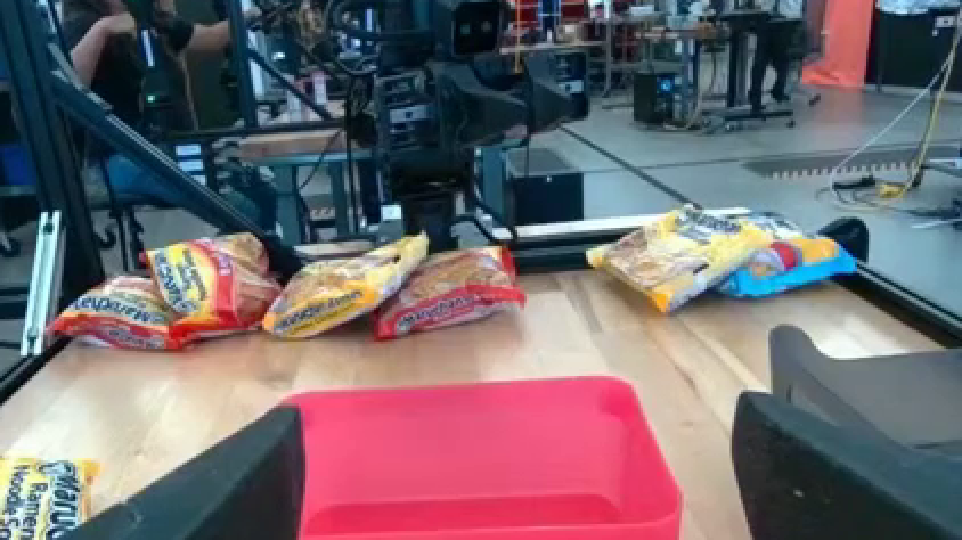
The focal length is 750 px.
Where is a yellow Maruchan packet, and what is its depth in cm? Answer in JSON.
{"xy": [338, 288], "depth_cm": 61.0}
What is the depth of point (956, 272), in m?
2.94
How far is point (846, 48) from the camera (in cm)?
445.4
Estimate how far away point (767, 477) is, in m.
0.10
